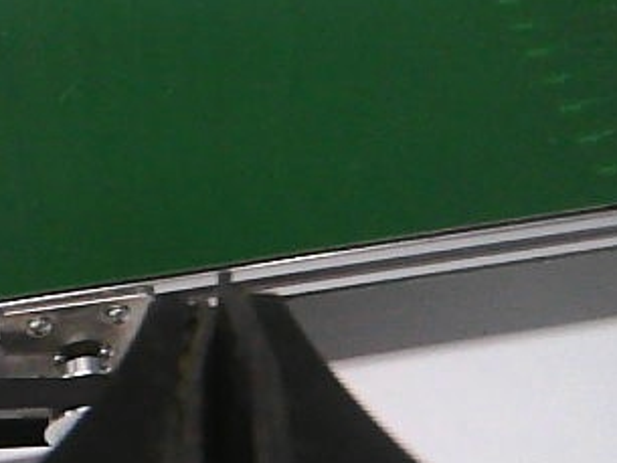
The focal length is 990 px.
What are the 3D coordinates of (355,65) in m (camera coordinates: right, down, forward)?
(0.018, -0.062, 0.369)

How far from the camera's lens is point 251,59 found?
1.207ft

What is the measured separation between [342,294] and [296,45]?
0.10 meters

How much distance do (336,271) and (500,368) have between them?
9.0 cm

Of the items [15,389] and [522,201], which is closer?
[15,389]

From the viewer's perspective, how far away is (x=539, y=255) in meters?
0.35

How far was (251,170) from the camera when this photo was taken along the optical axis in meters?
0.34

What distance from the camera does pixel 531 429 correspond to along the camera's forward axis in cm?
36.9

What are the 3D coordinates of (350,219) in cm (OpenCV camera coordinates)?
(1.4, -0.4, 32.8)

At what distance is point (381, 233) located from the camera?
1.069 ft

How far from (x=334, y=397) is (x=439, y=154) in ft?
0.85

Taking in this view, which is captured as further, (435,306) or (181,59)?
(435,306)

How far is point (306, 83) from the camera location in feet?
1.19

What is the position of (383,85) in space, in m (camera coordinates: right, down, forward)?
(0.027, -0.053, 0.364)

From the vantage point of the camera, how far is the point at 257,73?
36.3 cm

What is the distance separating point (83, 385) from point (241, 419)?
0.22 meters

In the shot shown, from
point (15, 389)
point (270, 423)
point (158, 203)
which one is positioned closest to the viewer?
point (270, 423)

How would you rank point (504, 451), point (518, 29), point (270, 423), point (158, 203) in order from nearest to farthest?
point (270, 423) < point (158, 203) < point (504, 451) < point (518, 29)

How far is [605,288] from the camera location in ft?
1.31

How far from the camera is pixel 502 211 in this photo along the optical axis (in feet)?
1.10

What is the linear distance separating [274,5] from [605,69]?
0.13 meters

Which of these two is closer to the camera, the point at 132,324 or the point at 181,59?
the point at 132,324

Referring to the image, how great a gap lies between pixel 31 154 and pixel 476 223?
0.15 metres
